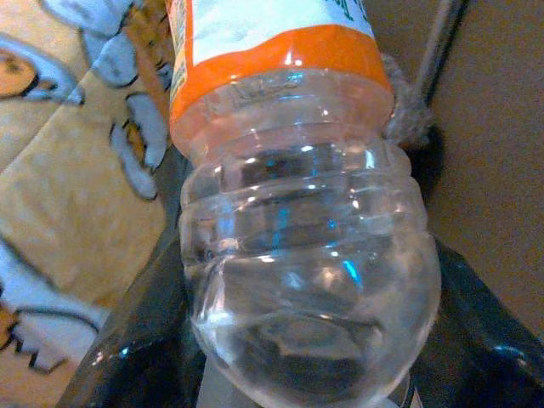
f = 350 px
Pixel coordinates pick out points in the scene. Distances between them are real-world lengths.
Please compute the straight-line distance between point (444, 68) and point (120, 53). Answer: 65.7 cm
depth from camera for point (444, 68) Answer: 76.4 cm
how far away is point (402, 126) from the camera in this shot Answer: 74.6 cm
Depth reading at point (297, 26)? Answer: 6.7 cm
